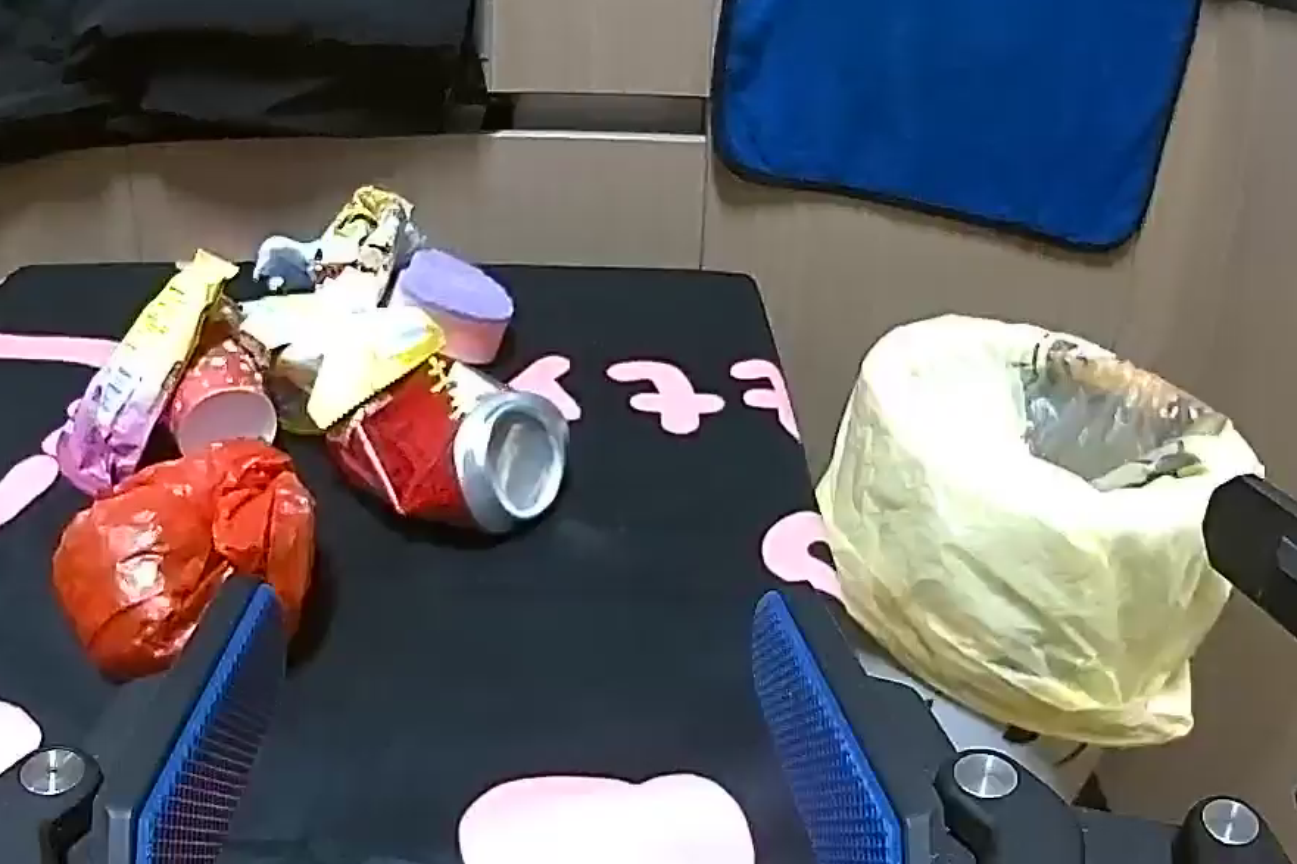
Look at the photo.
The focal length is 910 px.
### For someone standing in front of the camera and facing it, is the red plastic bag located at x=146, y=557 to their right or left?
Right.

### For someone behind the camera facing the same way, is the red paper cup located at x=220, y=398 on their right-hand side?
No.

